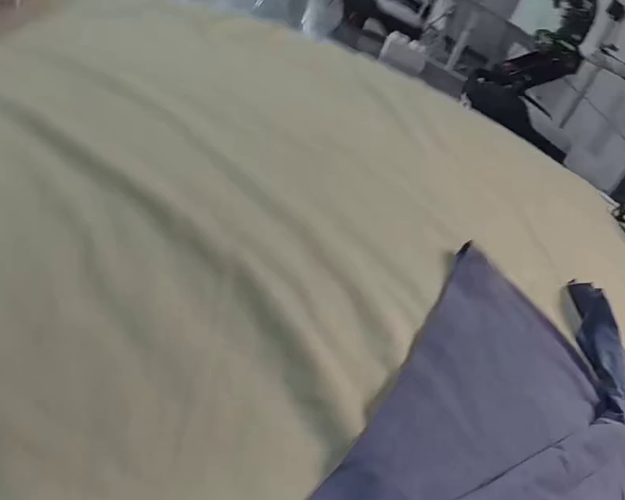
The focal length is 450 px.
**Is the surface at 143,294 located more distant from the camera compared to the surface at 413,282? True or false?**
false

**Is the surface at 410,138 located more distant from the camera compared to the surface at 286,143? True or false?**
true

**Is the surface at 356,33 located more distant from the camera compared to the surface at 292,446? True or false?**
true

**Depth estimate for the surface at 474,116, please. Report lengths in cm.**
~92.4 cm

**Calculate the distance from the surface at 286,143 to the surface at 413,282. Report lengths in cm.**
~18.6 cm

